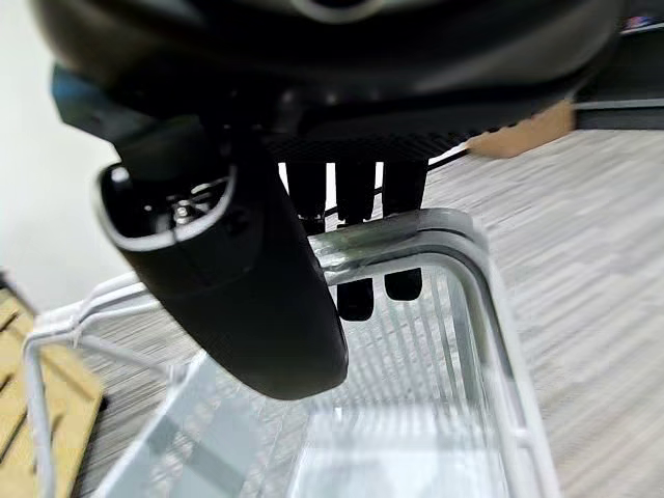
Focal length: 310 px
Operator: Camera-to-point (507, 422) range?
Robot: Approximately 122 mm
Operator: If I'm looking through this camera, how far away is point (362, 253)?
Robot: Approximately 117 mm
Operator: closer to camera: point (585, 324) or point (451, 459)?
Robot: Point (451, 459)
